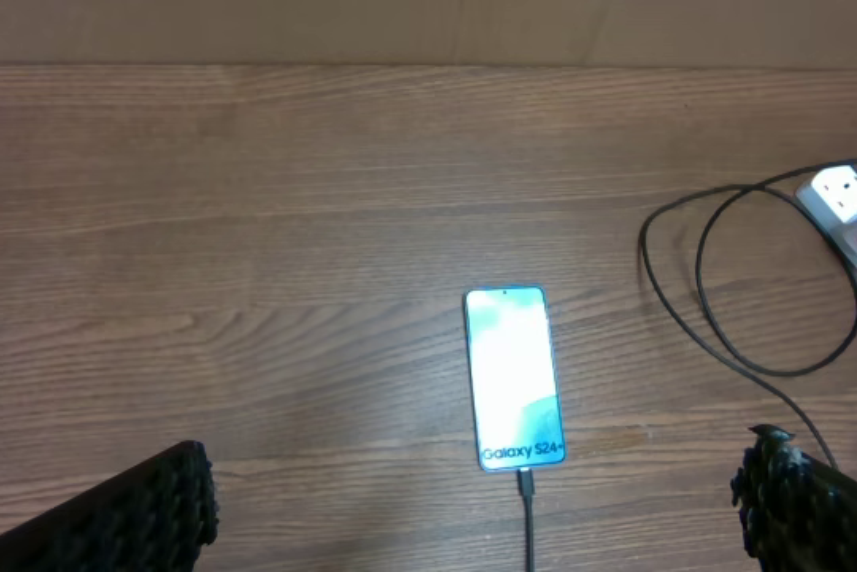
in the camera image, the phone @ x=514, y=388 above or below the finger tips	Above
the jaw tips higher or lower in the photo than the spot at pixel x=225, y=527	Higher
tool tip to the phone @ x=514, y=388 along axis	0.297 metres
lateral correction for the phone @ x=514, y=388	Right
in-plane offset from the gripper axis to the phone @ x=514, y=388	Right 0.047 metres, then down 0.207 metres
